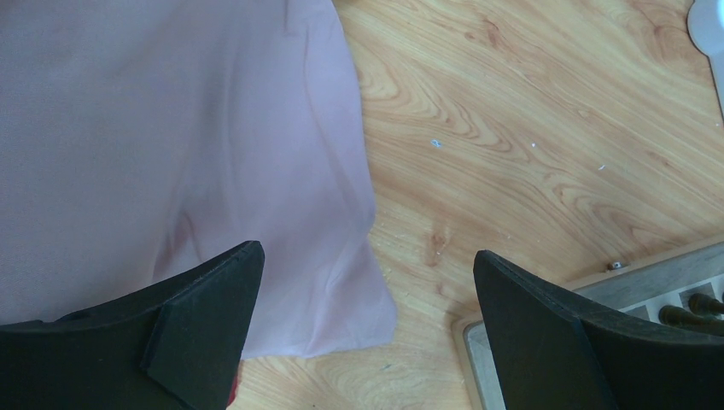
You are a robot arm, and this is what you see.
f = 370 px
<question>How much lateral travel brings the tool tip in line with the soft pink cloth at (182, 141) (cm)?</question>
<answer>8.6 centimeters left, roughly.</answer>
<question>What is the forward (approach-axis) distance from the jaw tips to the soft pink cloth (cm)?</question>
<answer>I'd say 4.8 centimeters.</answer>
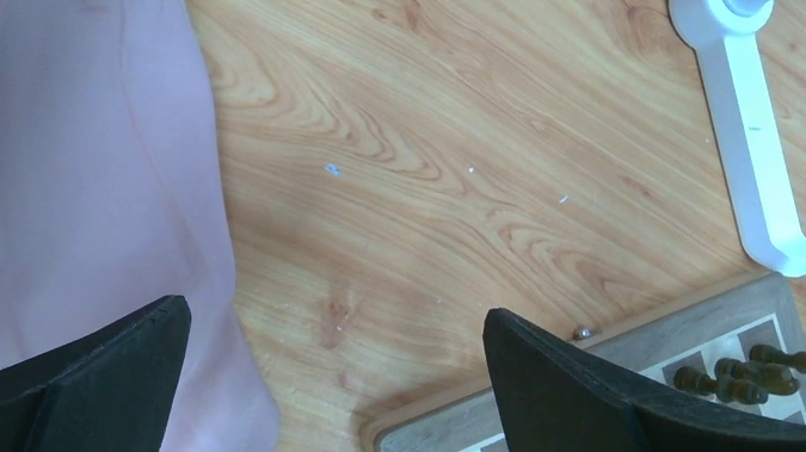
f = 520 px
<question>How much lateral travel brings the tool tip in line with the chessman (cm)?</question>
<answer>23.0 centimeters right, roughly.</answer>
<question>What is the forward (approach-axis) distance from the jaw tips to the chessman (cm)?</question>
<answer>I'd say 4.9 centimeters.</answer>
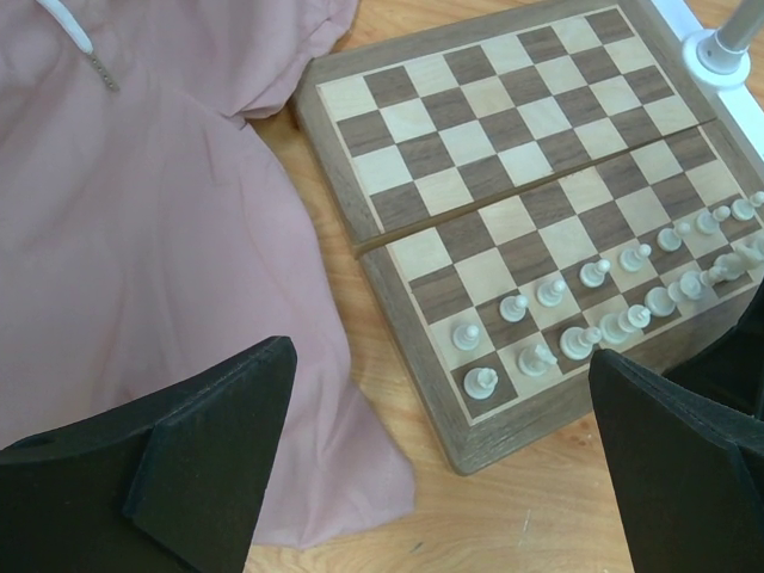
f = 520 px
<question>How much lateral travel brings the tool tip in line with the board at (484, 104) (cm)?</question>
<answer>2.5 centimeters right, roughly.</answer>
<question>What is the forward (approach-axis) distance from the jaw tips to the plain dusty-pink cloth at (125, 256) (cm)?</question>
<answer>I'd say 8.2 centimeters.</answer>
